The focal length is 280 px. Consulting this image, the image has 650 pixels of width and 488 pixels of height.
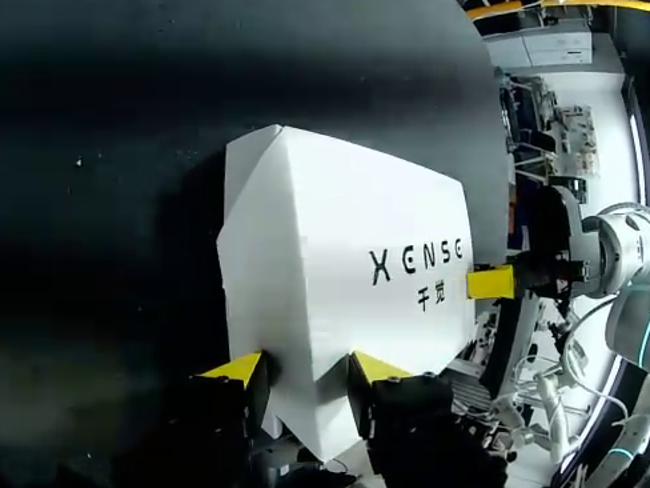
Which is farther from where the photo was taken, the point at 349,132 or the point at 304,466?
the point at 304,466

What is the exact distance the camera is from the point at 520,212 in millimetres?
3512

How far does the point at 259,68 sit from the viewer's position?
13.4 cm

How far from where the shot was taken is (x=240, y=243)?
0.111 meters

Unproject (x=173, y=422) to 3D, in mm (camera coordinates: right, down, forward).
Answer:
(-40, 47, 56)

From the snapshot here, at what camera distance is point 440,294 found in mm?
171

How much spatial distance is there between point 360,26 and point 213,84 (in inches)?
6.09

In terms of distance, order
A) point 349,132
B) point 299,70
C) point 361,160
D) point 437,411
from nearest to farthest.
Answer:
point 437,411
point 361,160
point 299,70
point 349,132

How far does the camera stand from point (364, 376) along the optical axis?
0.085 meters

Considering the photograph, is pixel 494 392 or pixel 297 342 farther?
pixel 494 392

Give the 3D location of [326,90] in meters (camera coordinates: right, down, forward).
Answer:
(0.002, -0.103, 0.168)

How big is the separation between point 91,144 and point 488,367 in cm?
150.8

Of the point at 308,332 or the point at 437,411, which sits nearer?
the point at 437,411

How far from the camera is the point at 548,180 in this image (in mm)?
3081

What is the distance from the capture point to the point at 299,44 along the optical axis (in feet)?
0.491

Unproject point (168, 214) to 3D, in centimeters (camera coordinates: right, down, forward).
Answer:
(-6.9, -1.4, 11.1)

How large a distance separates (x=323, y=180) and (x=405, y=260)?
0.065 meters

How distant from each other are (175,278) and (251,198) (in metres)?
0.053

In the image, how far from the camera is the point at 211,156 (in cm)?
12.3

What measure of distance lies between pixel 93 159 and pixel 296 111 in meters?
0.114

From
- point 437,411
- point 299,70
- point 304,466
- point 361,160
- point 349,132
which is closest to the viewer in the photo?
point 437,411

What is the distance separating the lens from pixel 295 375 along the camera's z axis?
9.8 cm

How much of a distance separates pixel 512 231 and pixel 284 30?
4.542 meters
